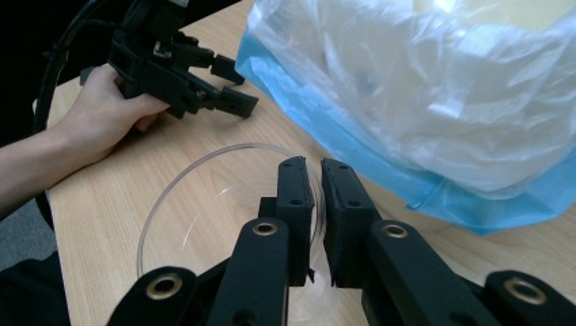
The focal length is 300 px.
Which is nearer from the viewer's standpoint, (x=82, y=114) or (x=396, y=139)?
(x=396, y=139)

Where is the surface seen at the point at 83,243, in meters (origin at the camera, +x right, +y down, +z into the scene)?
(-0.171, 0.067, 0.246)

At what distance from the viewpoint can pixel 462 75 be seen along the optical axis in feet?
0.31

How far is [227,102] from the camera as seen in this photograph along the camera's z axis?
11.23 inches

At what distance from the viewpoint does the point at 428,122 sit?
10.8 centimetres

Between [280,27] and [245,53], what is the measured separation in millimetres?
30

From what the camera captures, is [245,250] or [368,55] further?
[368,55]

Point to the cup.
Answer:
(197,204)

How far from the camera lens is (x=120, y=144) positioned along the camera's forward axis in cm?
32.0

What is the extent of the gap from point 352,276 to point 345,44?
0.10 meters

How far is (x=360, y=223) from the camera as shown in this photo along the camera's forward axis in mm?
78

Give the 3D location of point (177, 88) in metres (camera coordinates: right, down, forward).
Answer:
(-0.095, -0.065, 0.255)

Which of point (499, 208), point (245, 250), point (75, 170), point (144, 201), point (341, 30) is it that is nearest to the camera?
point (245, 250)

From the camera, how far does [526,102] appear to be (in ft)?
0.29

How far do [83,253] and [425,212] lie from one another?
10.17 inches

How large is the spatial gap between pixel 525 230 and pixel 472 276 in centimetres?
5.1

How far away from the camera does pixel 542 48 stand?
0.09m

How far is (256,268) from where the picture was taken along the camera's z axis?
59mm
